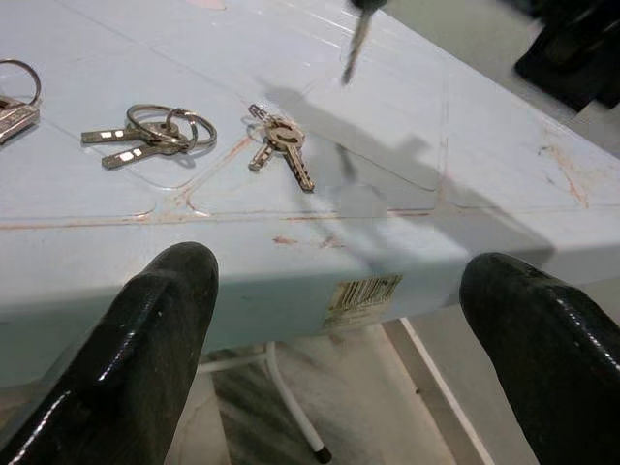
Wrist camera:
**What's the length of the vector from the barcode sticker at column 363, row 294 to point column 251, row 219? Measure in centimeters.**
about 6 centimeters

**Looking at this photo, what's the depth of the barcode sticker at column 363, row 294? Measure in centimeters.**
about 17 centimeters

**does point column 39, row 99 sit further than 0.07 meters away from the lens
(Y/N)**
Y

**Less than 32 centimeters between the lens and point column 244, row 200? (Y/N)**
Y

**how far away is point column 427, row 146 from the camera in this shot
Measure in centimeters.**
about 27 centimeters

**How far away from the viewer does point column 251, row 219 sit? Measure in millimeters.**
about 160 millimeters

